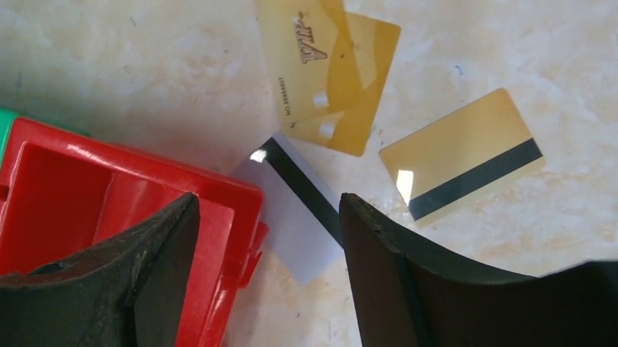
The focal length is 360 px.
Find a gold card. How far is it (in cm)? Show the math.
Pixel: (468, 154)
Endpoints: (399, 191), (525, 125)
Span in the image = √((525 − 399)² + (191 − 125)²) = 142 px
True span ≈ 8.6 cm
Distance from the camera = focal length × true span ÷ span in the image = 360 × 8.6 ÷ 142 = 21.8 cm
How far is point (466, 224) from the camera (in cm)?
22.1
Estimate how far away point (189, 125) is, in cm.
23.7
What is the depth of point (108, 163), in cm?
15.9
